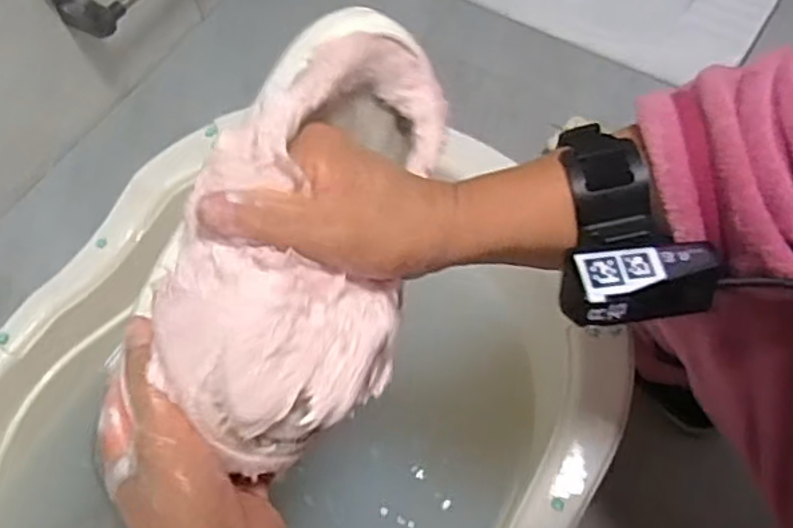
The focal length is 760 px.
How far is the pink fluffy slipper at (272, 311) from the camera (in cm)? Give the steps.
Edge pixels: (405, 29), (215, 448)
Real size parallel to the image plane ~ 22.3 cm
Apparent size = sqrt((405 - 215)**2 + (448 - 29)**2) = 460 px
Distance = focal length * real size / apparent size = 760 * 22.3 / 460 = 36.8 cm
